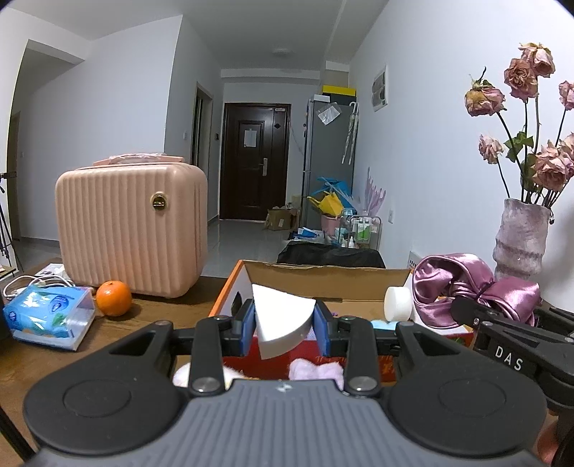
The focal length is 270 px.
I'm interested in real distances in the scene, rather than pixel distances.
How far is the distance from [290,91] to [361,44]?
205.1 cm

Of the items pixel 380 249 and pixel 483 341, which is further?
pixel 380 249

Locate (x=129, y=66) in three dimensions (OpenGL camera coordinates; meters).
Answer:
(-1.727, 1.918, -2.132)

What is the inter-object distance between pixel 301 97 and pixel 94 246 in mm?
4703

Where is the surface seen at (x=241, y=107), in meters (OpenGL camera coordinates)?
(-0.789, 2.395, -4.375)

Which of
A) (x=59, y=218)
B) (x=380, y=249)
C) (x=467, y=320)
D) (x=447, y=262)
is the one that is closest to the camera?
(x=467, y=320)

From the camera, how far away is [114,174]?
378 mm

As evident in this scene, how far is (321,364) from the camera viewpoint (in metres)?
0.271

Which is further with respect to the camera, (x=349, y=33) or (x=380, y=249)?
(x=349, y=33)

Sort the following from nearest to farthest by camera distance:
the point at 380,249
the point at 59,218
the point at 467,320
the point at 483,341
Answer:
the point at 483,341, the point at 467,320, the point at 59,218, the point at 380,249

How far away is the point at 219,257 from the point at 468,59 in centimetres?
285.2

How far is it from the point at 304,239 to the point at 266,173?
2259 millimetres

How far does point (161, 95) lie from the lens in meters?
2.262

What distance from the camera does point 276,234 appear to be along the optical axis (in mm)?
4047

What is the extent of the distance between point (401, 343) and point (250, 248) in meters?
3.312

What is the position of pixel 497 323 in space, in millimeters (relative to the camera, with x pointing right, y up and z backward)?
(128, -50, -119)

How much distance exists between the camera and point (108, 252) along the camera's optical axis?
413mm

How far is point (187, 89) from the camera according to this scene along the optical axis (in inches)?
106.76

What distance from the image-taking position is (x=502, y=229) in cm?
46.2

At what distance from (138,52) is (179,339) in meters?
3.314

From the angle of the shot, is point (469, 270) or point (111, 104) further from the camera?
point (111, 104)

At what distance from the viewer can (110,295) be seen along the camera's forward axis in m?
0.360

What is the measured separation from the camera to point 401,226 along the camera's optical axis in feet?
5.379
